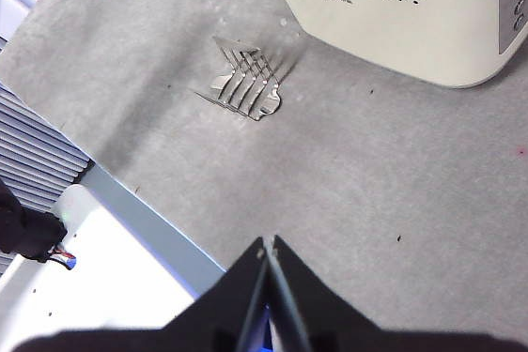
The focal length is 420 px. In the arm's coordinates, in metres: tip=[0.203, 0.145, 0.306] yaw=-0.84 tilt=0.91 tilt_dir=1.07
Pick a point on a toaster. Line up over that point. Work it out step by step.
Toaster: pixel (440, 12)
Where the gripper would land: (400, 343)
Gap right in the image: about 0.075 m
Gap up in the image: about 0.214 m
Image right, in the arm's axes = (cos(yaw), sin(yaw)) = (cos(-0.84), sin(-0.84)) = (0.667, -0.745)
Image up, in the arm's axes = (-sin(yaw), cos(yaw)) = (0.745, 0.667)
Move = gap right * image right + gap up * image up = 0.075 * (0.667, -0.745) + 0.214 * (0.745, 0.667) = (0.209, 0.087) m
Goal = tip + move = (0.203, 0.145) + (0.209, 0.087) = (0.412, 0.232) m
Distance to move = sqrt(0.209^2 + 0.087^2) = 0.226 m
Lined up before moving (within 0.02 m)? 0.226 >= 0.02, so no
